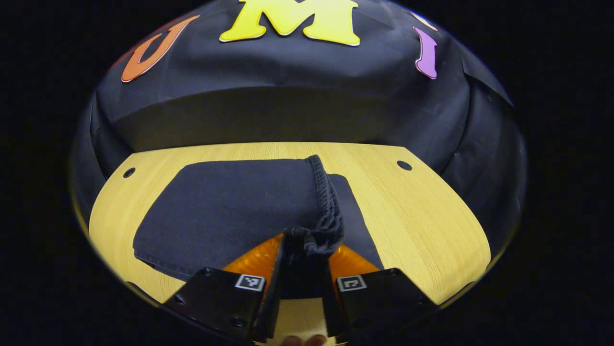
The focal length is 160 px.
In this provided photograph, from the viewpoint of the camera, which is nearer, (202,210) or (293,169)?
(202,210)

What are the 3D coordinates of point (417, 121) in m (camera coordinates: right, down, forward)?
(0.433, -0.242, 0.447)

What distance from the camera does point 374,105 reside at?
1.237 feet

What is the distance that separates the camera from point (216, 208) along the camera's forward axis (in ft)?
0.661

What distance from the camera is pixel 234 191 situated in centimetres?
23.2

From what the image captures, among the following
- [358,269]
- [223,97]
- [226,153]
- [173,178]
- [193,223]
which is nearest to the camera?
[358,269]

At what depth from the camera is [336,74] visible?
0.300m

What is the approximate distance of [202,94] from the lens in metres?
0.265

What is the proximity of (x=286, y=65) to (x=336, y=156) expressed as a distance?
11.70 inches

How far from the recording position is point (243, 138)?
39.5 cm

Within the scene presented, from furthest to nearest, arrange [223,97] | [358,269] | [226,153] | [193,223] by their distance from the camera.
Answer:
[226,153] > [223,97] > [193,223] > [358,269]

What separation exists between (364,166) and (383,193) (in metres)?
0.100

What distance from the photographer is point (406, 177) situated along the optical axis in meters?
0.350

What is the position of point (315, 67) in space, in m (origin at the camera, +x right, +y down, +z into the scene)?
(0.023, -0.300, 0.283)

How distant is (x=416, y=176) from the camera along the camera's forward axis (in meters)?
0.361

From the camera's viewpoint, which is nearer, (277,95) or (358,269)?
(358,269)

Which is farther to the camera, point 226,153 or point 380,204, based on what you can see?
point 226,153

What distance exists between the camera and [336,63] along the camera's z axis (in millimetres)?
280

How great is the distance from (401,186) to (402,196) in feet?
0.128

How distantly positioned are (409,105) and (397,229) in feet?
1.546

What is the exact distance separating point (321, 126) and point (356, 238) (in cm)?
33.8

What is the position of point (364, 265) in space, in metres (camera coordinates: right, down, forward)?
(0.041, 0.070, 0.084)

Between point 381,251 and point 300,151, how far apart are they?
1.047 ft
